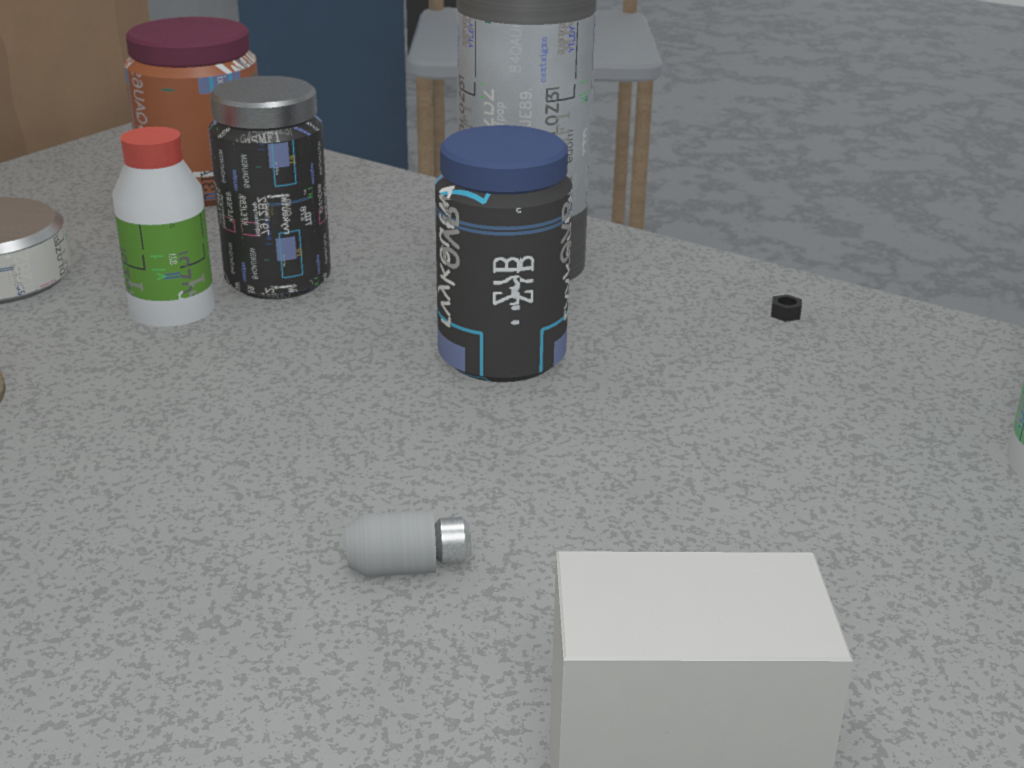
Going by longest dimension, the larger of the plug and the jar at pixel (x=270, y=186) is the jar.
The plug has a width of 2.4 cm.
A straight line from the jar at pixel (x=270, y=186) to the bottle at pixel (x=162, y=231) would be 6.1 cm long.
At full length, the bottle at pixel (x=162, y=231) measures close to 10.5 cm.
